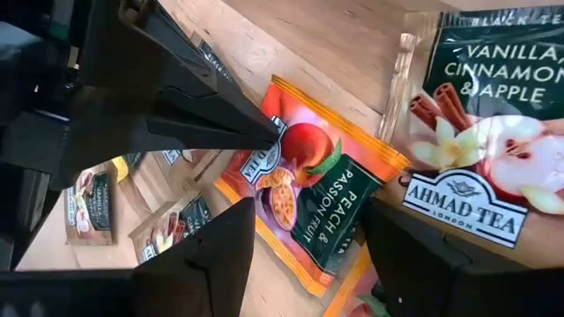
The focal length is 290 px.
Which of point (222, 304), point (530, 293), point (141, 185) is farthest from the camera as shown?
point (141, 185)

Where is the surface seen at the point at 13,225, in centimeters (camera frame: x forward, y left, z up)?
(11.2, 10.9, -2.7)

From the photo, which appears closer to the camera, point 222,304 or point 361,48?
point 222,304

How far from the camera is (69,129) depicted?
0.10 meters

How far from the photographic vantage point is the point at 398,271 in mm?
79

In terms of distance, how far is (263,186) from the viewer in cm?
13.2

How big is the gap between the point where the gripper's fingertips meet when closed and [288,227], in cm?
2.2

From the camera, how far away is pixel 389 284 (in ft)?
0.28

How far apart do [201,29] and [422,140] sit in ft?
0.44

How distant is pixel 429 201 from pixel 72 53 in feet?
0.42

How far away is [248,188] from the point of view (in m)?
0.14

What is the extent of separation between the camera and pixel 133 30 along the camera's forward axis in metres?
0.09

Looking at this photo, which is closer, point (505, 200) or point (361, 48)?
point (505, 200)

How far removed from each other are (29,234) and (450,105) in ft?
0.56

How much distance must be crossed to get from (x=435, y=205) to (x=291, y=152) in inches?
2.36

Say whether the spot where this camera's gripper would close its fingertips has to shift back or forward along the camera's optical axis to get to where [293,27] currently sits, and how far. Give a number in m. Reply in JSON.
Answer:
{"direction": "forward", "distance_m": 0.020}

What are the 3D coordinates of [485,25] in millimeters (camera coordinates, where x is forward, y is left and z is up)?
(89, -63, 42)

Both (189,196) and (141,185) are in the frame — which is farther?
(141,185)

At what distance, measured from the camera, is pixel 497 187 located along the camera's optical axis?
8.6cm

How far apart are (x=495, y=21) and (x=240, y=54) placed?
0.351 feet

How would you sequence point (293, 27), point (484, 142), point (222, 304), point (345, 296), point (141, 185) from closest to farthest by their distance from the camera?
point (222, 304), point (484, 142), point (345, 296), point (293, 27), point (141, 185)

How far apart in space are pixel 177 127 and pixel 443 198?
106 millimetres

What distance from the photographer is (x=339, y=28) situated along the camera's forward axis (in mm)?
118

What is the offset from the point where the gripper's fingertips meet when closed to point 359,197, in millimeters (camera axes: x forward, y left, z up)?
(-1, -17, 4)

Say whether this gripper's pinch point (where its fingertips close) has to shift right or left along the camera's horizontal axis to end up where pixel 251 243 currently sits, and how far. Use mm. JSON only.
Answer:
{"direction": "left", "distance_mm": 22}

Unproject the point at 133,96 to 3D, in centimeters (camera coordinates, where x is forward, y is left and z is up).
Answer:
(10.4, 5.7, 2.3)

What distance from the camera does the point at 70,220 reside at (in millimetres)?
236
